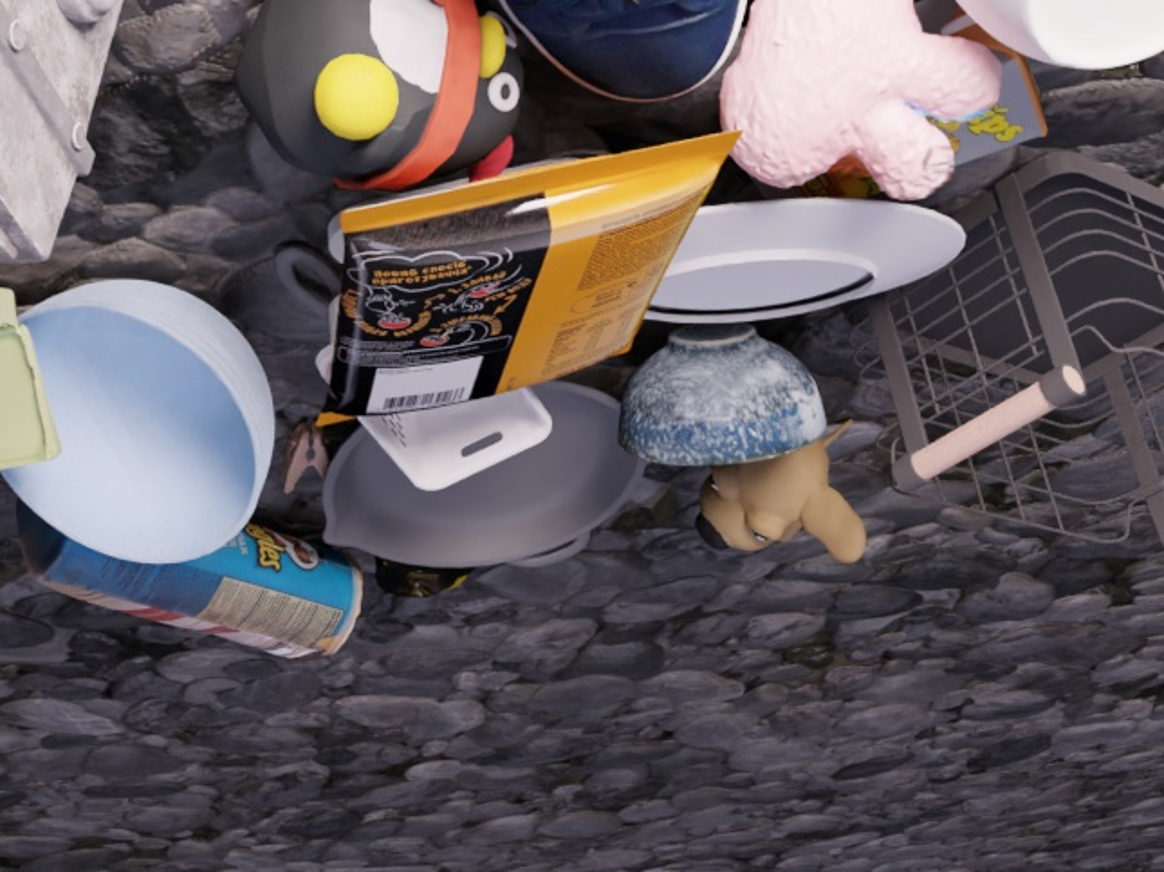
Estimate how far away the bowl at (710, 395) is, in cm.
90.3
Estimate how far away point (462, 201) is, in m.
0.788
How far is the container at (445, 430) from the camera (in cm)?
84.5
